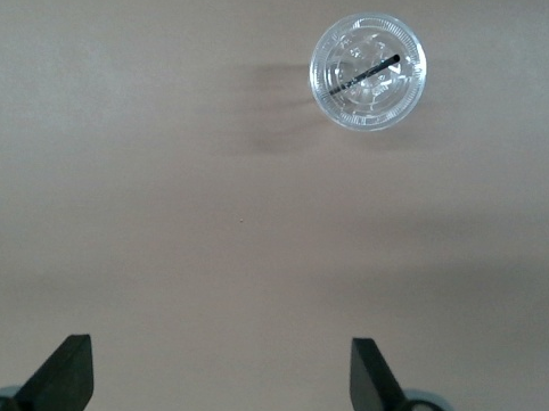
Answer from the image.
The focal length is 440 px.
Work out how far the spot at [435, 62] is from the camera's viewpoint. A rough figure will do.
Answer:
0.51 metres
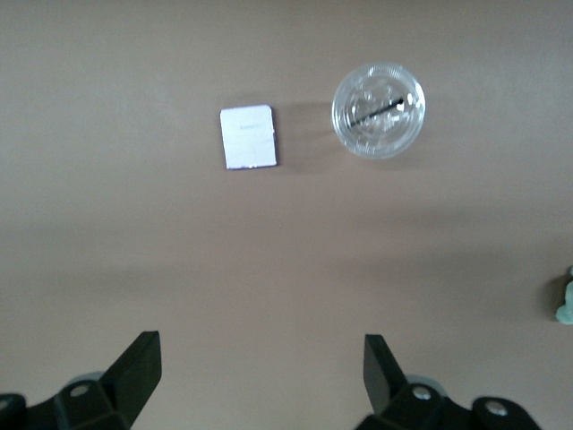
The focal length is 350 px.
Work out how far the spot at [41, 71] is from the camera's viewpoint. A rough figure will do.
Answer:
0.51 metres
